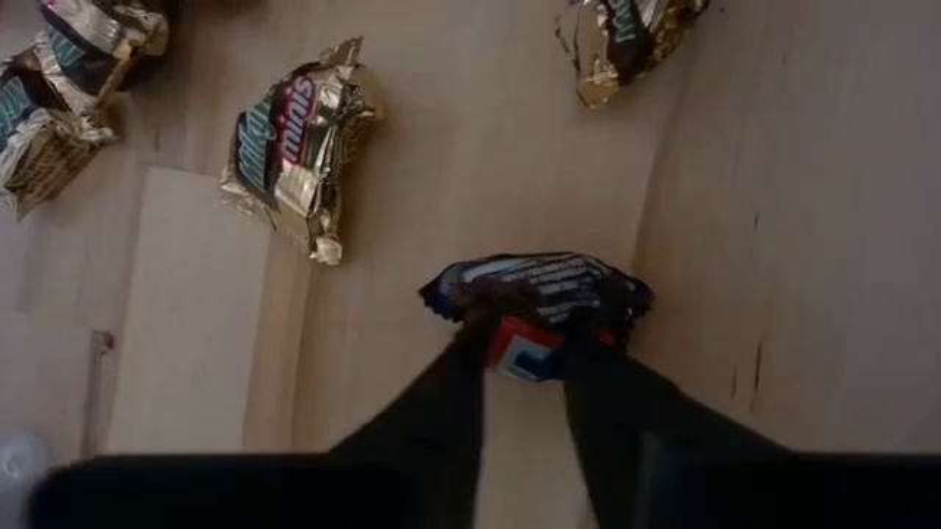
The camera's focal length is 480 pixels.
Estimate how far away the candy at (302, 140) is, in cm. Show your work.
Physical size ~ 4.4 cm
Edge pixels: (278, 229), (328, 49)
Apparent size = sqrt((328 - 278)**2 + (229 - 49)**2) = 187 px
Depth = focal length * physical size / apparent size = 480 * 4.4 / 187 = 11.3 cm
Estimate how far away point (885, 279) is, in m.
0.10
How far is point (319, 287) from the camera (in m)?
0.12
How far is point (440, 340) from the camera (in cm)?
12.0
